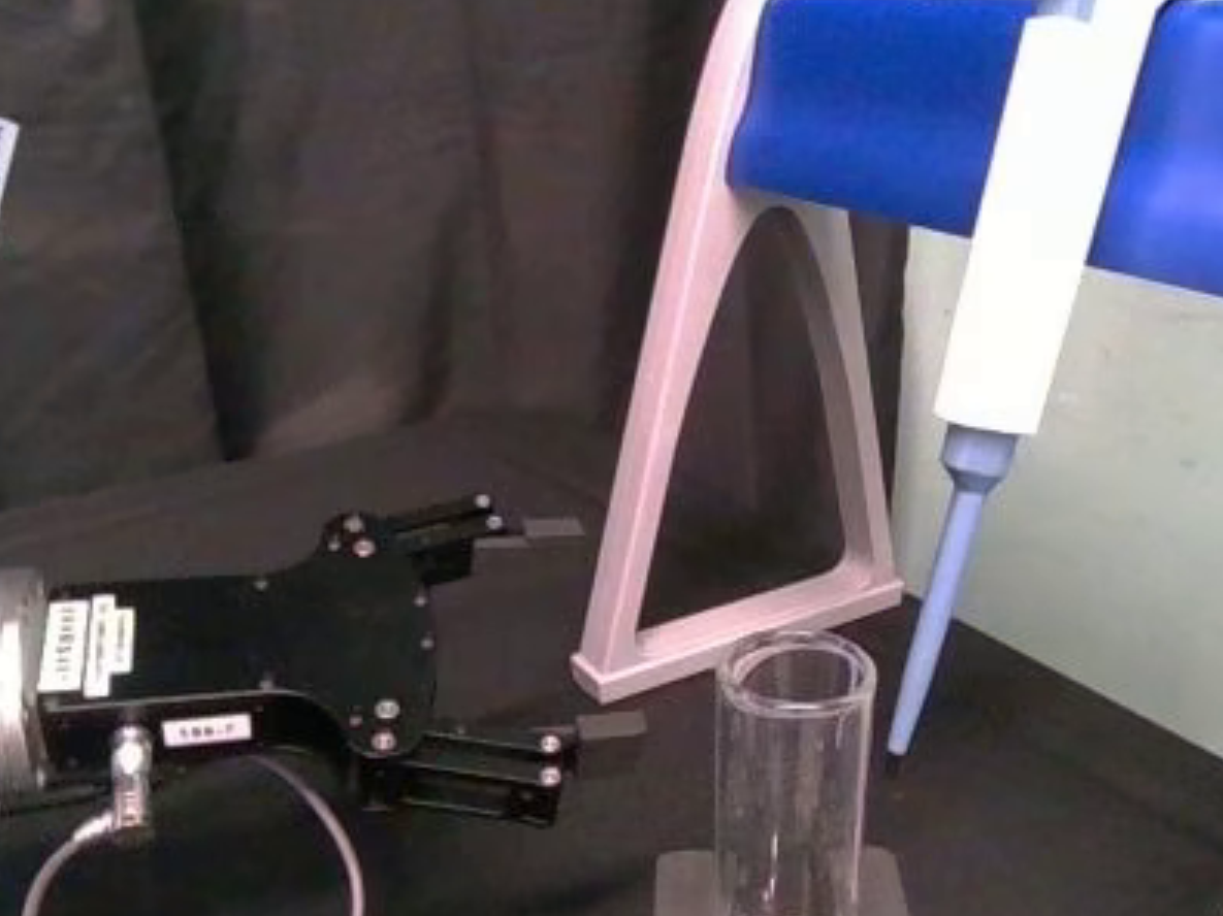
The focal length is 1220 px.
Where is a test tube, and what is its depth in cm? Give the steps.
Position in the image: (825, 753)
Opposite edges: (718, 881), (854, 885)
Size in the image = √((854 - 718)² + (885 - 881)²) = 136 px
Real size ≈ 1.6 cm
Distance from the camera = focal length · real size / size in the image = 1220 · 1.6 / 136 = 14.4 cm
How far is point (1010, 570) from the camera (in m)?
0.93
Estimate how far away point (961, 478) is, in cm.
32.9
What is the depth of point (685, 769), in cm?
46.6
